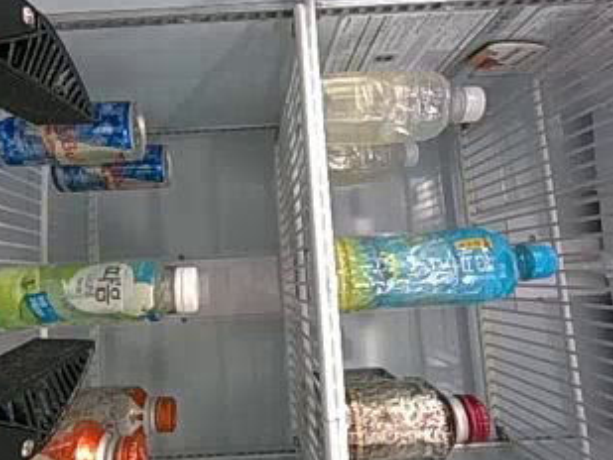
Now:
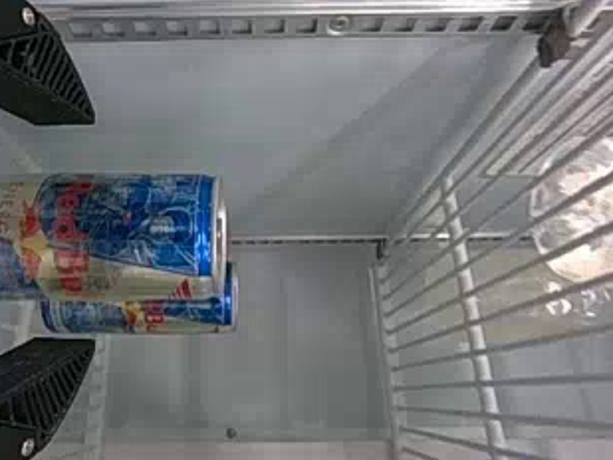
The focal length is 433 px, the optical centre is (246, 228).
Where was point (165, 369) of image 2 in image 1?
[136, 220]
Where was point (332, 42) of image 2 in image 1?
[189, 25]
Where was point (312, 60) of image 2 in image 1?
[182, 33]
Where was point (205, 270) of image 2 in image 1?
[128, 146]
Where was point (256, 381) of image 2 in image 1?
[196, 225]
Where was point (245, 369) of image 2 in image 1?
[188, 218]
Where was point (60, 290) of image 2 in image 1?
[65, 158]
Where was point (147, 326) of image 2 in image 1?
[115, 184]
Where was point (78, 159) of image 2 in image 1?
hidden
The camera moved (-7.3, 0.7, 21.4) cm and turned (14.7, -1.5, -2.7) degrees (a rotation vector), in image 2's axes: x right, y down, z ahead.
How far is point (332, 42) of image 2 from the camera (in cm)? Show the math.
Match in image 1: (189, 25)
Lens distortion: small
Corrected for the turn = (189, 25) rotated by (-14.7, 1.5, 2.7) degrees = (211, 147)
Parallax in x = 211 - 332 = -121 px
Pixels from centre = 211 - 246 = -35 px
Depth = (focal length × move right - pixels from centre × move ahead) / parallax = (433 × (-7.3) - (-35) × 21.4) / (-121) = (-3160.9 - (-749)) / (-121) = -2411.9 / (-121) = 19.9 cm
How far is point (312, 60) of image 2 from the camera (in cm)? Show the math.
Match in image 1: (182, 33)
Lens distortion: small
Corrected for the turn = (182, 33) rotated by (-14.7, 1.5, 2.7) degrees = (204, 153)
Parallax in x = 204 - 312 = -108 px
Pixels from centre = 204 - 246 = -42 px
Depth = (focal length × move right - pixels from centre × move ahead) / parallax = (433 × (-7.3) - (-42) × 21.4) / (-108) = (-3160.9 - (-898.8)) / (-108) = -2262.1 / (-108) = 20.9 cm
